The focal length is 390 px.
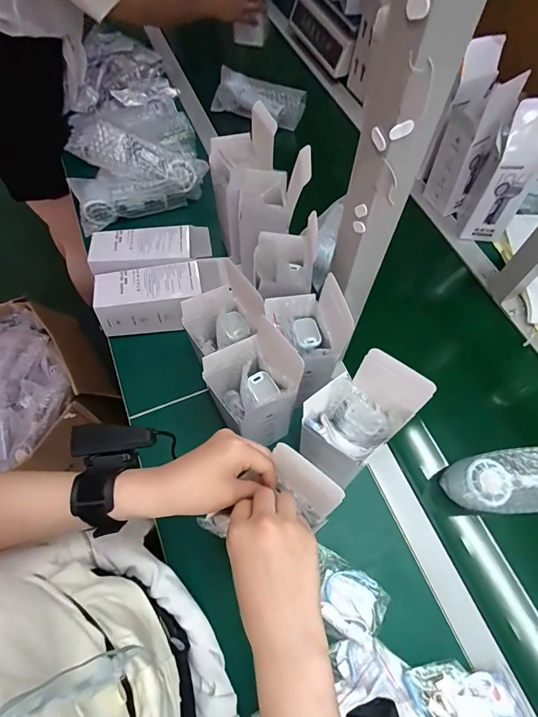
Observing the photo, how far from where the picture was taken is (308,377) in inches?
18.47

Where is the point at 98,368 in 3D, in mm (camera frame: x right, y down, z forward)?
(-570, 35, 1305)

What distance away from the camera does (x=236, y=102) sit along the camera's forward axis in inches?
35.20

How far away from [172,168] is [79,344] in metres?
0.757

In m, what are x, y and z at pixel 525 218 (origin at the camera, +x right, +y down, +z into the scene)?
(0.475, -0.259, 0.724)

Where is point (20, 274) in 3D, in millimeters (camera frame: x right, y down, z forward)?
(-1088, -366, 1708)

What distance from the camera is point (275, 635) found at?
0.252 m

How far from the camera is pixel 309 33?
1034 mm

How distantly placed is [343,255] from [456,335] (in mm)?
681

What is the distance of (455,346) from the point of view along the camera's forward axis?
3.178ft

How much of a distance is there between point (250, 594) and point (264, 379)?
22.5cm

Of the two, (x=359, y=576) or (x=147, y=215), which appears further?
(x=147, y=215)

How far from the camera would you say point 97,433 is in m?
0.355

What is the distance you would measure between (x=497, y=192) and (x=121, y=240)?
0.626 meters

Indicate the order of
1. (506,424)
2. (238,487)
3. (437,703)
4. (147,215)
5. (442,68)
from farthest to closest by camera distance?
(506,424)
(147,215)
(437,703)
(238,487)
(442,68)

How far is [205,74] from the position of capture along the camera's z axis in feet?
4.421

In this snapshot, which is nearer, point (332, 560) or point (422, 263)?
point (332, 560)

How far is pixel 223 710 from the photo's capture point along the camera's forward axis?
389 millimetres

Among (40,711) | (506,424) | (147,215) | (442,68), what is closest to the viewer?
(40,711)

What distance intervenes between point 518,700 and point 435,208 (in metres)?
0.756

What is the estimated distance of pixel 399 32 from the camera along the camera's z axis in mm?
234

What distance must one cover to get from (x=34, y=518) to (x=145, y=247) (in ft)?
1.477

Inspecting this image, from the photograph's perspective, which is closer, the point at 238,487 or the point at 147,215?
the point at 238,487
